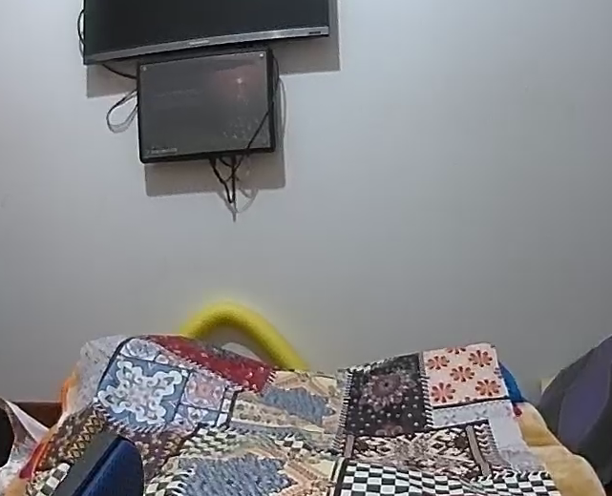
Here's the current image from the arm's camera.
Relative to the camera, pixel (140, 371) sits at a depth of 92 cm.
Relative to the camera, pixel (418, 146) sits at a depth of 165 cm.
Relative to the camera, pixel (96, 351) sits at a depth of 98 cm.
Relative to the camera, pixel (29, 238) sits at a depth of 177 cm.
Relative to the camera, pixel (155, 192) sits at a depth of 172 cm.
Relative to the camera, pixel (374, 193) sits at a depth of 168 cm.
